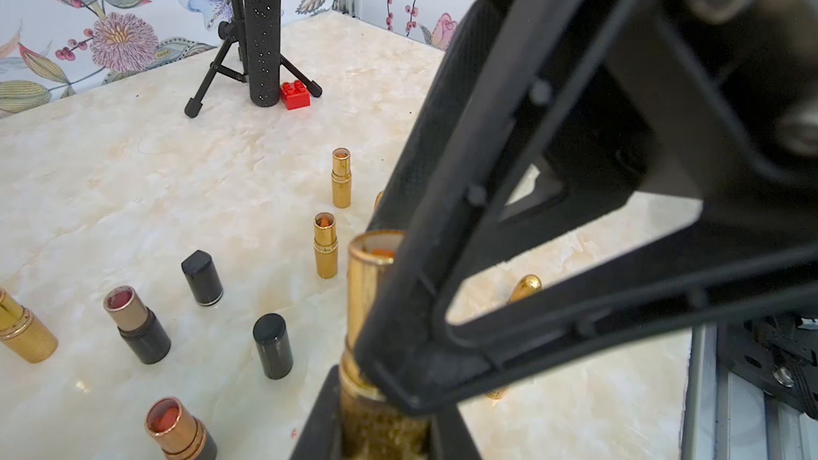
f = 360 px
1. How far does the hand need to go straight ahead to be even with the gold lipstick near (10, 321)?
10.0 cm
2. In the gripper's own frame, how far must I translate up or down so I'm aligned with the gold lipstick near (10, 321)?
down by 8.4 cm
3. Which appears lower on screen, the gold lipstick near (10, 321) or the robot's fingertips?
the robot's fingertips
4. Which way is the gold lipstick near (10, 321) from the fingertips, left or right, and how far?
left by 23.2 cm
